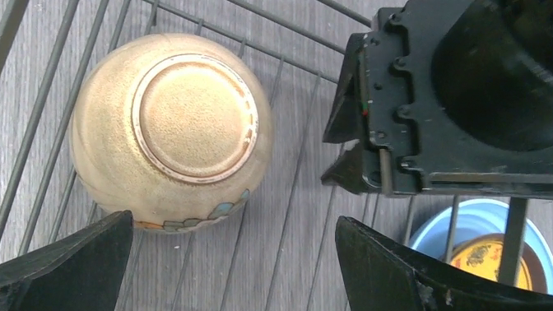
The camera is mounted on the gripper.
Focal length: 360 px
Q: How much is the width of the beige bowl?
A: Looks like 96 mm.
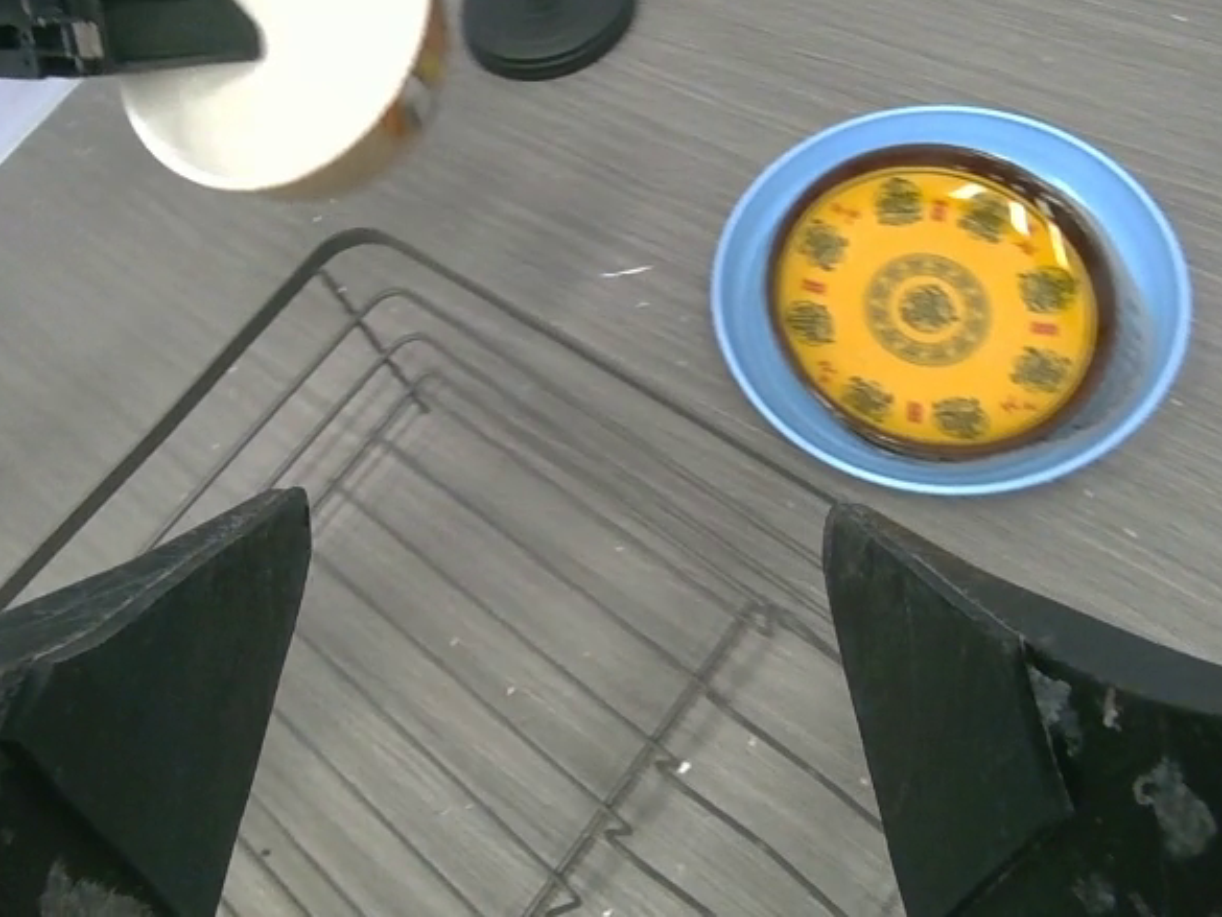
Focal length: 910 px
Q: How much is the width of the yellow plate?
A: Looks like 148 mm.
